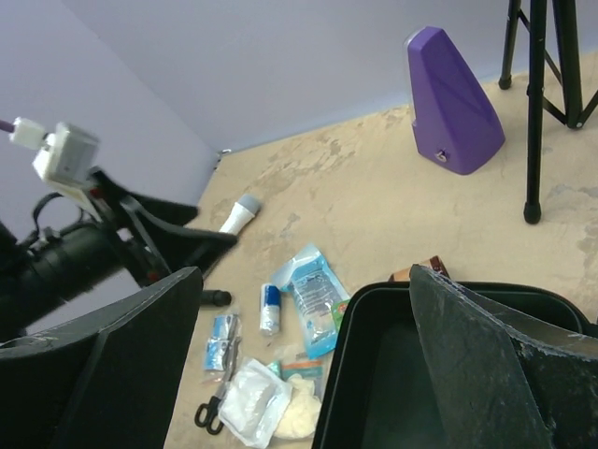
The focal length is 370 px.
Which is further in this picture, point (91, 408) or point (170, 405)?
point (170, 405)

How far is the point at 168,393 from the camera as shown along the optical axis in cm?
11.6

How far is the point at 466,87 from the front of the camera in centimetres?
46.5

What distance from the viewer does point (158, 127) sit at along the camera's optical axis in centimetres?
94.9

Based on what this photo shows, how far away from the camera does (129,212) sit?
283 mm

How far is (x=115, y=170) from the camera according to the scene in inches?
33.63

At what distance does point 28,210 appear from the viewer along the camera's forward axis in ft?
2.33

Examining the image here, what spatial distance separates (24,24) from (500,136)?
2.981ft

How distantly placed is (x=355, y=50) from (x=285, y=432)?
0.64m

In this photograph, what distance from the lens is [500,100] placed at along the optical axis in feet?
1.89

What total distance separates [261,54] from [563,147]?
57.1 centimetres

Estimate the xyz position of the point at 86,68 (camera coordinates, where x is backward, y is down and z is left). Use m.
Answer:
(-0.814, -0.362, 0.494)

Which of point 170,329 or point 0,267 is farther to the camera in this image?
point 0,267

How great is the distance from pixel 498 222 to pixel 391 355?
21.8 centimetres

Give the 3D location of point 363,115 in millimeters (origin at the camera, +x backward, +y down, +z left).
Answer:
(-758, -237, -117)

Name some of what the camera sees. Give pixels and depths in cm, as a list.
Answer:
- medicine kit (392,383): 42.9 cm

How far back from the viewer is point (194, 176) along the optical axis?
3.383ft

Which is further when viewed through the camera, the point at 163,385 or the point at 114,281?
the point at 114,281
